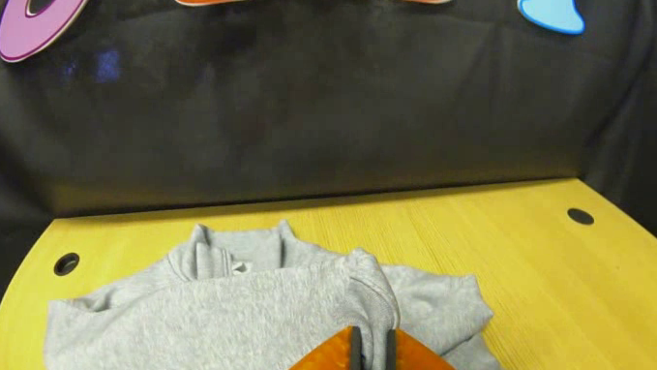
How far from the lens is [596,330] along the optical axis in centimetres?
20.1

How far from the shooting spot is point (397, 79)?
366 millimetres

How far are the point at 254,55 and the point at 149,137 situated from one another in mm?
191

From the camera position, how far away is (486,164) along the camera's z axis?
0.43 meters

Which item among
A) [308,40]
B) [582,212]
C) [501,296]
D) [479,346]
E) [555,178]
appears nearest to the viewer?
[479,346]

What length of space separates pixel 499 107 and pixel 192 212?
0.49 meters

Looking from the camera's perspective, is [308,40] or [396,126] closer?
[308,40]

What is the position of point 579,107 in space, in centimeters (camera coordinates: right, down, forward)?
(41.1, -16.0, 38.1)

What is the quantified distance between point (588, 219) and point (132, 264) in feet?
2.27

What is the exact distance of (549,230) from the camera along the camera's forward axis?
0.36 m

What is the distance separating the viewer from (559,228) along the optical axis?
1.197ft

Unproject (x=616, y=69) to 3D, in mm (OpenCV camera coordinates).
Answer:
(511, -264, 344)

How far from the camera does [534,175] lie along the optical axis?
462 millimetres

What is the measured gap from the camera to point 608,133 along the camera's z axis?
408mm

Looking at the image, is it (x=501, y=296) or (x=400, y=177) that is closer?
(x=501, y=296)

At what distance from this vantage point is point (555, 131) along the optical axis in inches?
15.92

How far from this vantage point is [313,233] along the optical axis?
15.41 inches

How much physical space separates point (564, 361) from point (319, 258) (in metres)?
0.29

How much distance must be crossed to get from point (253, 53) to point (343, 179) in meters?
0.23

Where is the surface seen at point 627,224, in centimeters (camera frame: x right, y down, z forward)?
(52.1, 7.0, 35.1)

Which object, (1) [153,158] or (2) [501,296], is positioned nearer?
(2) [501,296]

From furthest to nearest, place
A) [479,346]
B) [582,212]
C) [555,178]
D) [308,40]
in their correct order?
[555,178] → [582,212] → [308,40] → [479,346]

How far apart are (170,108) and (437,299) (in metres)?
0.41
